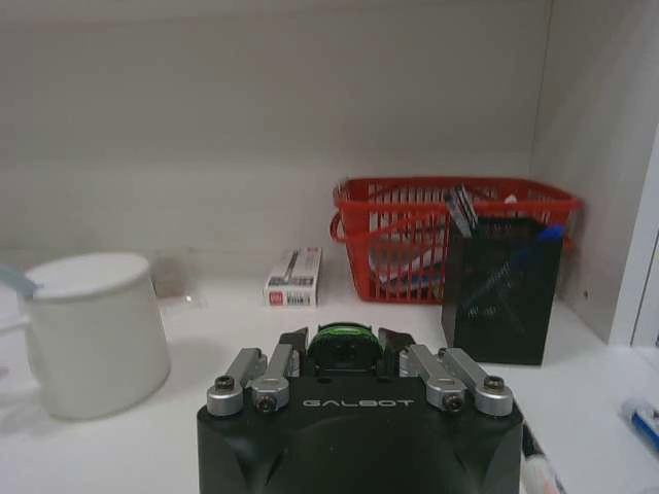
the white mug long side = 4.9 in.
